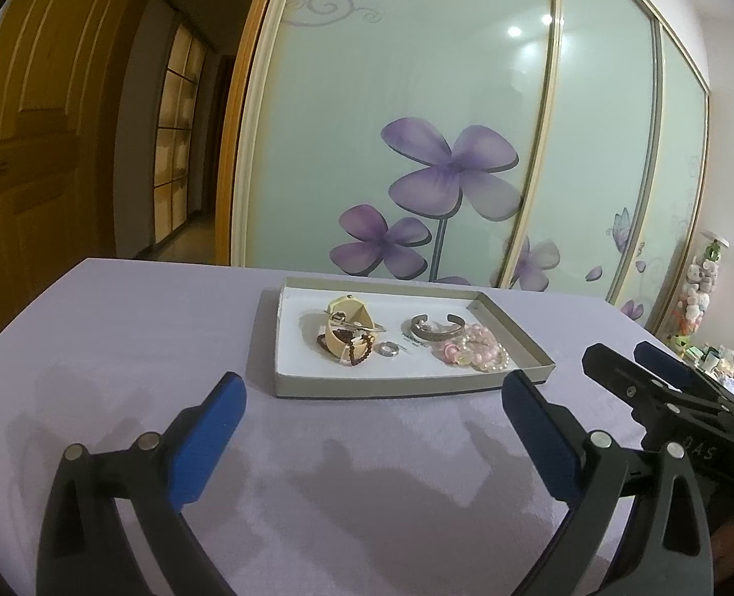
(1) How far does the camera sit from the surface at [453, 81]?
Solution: 25.8 inches
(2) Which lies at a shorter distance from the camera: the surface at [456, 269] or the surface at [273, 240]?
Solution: the surface at [273, 240]
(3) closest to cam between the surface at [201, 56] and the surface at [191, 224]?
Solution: the surface at [201, 56]
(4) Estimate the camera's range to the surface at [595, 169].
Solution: 34.2 inches
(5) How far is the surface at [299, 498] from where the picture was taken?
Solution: 6.5 inches
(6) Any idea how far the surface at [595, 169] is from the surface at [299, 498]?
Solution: 51.1 inches
